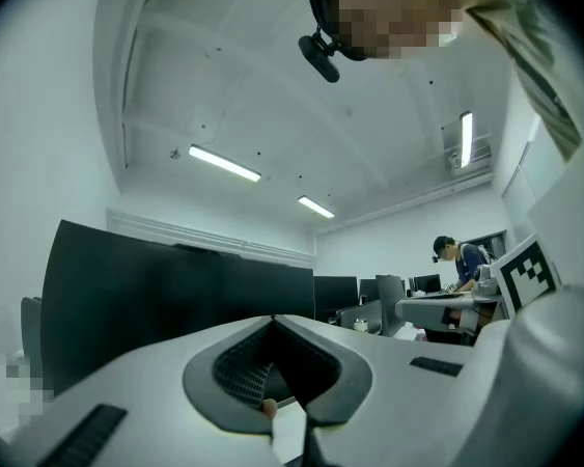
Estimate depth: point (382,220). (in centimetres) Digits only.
395
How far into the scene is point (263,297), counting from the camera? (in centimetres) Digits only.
30
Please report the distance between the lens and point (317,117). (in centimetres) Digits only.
212
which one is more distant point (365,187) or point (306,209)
point (306,209)
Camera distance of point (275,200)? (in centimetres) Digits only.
405
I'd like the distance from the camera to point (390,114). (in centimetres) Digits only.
199
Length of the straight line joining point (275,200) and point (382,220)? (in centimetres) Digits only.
290
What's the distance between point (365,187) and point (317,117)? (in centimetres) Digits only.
220
